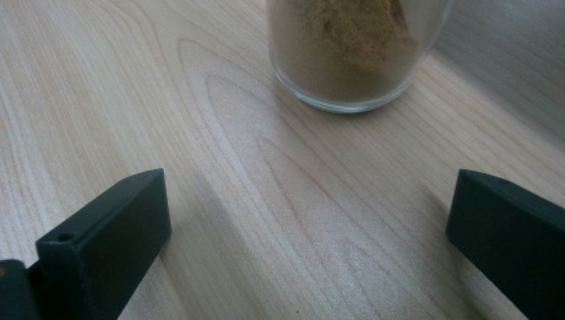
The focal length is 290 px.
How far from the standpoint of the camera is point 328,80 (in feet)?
0.331

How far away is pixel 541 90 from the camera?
4.70 inches

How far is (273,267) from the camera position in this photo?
8.9 centimetres

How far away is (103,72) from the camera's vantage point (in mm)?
124

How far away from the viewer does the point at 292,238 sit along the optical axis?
0.093 metres

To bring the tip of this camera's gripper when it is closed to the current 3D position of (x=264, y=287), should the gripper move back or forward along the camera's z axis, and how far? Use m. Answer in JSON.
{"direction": "back", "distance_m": 0.026}

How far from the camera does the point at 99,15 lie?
0.466 ft

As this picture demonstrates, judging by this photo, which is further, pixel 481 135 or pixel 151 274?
pixel 481 135

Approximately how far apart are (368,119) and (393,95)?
0.045 ft

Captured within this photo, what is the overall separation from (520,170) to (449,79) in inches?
1.76

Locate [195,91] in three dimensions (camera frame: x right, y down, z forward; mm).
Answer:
(-36, -28, 119)

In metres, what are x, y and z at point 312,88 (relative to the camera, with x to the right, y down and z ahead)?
(0.011, -0.026, 0.107)

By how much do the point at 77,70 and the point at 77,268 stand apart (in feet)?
0.357

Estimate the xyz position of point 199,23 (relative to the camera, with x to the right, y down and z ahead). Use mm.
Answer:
(-40, -65, 138)

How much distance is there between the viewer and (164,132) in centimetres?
11.0

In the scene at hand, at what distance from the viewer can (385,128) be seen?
111mm

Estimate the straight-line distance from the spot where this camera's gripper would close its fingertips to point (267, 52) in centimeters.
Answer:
5.9

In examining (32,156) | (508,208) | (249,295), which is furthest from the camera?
(32,156)

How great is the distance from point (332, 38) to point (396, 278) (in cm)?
7.5

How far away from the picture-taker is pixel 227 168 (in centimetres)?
10.4

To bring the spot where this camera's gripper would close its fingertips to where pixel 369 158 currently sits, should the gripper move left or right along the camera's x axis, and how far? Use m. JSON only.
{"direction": "right", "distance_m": 0.023}

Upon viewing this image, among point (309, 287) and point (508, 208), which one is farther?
point (309, 287)

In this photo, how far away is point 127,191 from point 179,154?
0.040 m

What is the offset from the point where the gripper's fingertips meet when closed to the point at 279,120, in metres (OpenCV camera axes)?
(-0.010, -0.022, 0.001)

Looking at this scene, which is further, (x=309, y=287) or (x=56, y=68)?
(x=56, y=68)

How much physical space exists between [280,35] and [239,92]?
0.031 metres

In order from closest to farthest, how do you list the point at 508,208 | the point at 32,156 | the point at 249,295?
the point at 508,208, the point at 249,295, the point at 32,156
